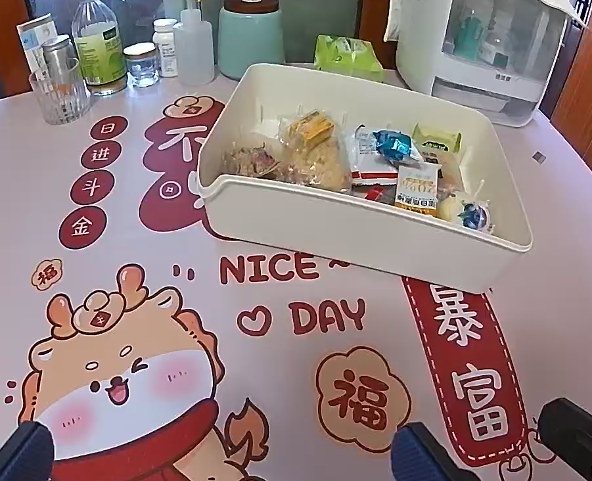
Query: From where this photo was taken, how far away is the spot at pixel 63,347? A rough figure will do.
Result: Maybe 301mm.
Query: From where this photo was taken, how far away is the spot at pixel 324,35? A rough figure will do.
Result: Maybe 726mm.
Query: From where this photo was taken, how far away is the spot at pixel 65,444? A rough figure will do.
Result: Maybe 246mm.
Query: From where this photo was taken, how far away is the spot at pixel 194,423? A rough figure will do.
Result: Maybe 276mm.
Query: From where this photo was taken, how far away is the spot at pixel 205,401? A rough figure will do.
Result: Maybe 289mm.
Query: From where this photo was taken, how far away is the spot at pixel 148,181? A rough figure will do.
Result: Maybe 453mm.
